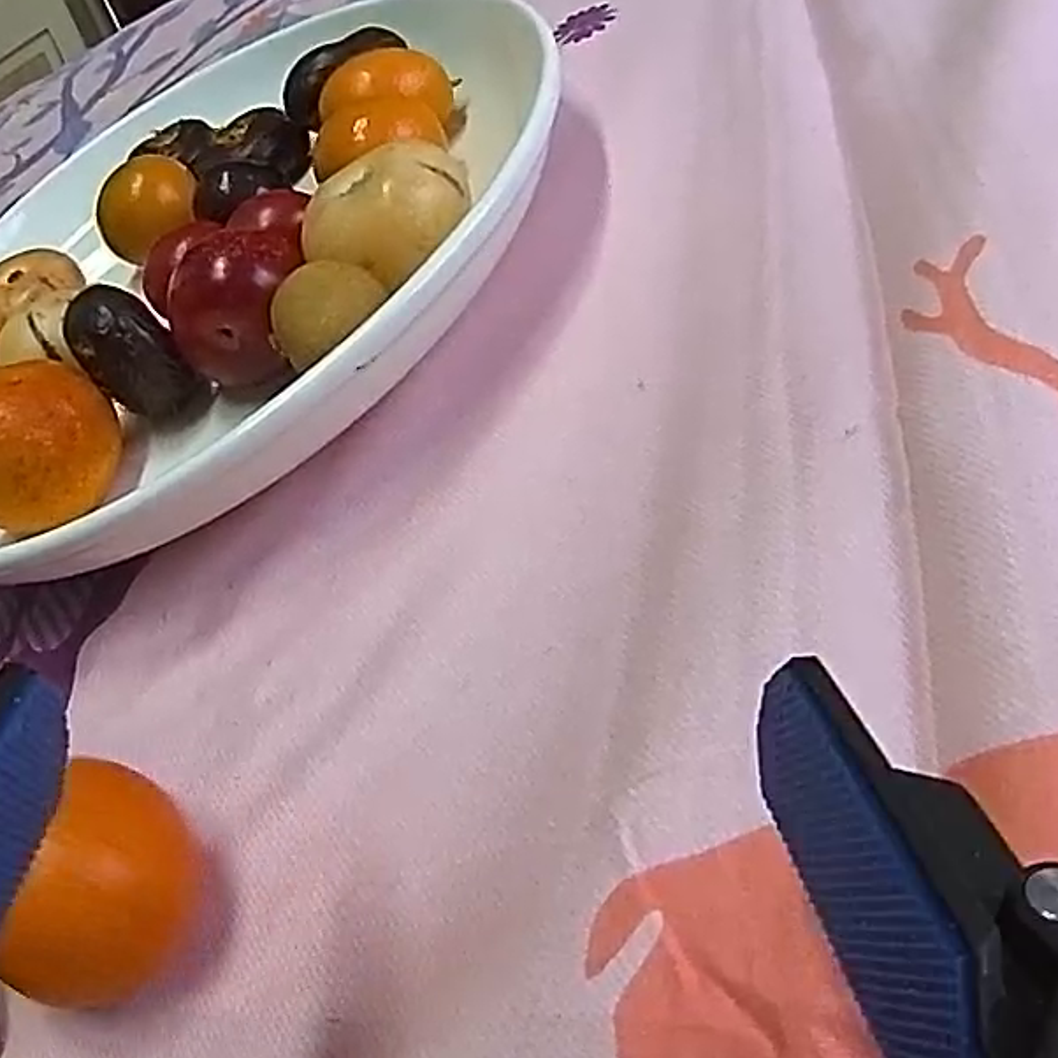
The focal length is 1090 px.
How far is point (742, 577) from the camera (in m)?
0.17
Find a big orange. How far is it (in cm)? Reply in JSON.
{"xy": [102, 909], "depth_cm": 15.2}
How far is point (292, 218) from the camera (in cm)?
28.2
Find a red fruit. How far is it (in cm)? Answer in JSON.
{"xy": [218, 297], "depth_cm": 25.7}
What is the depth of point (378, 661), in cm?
20.4
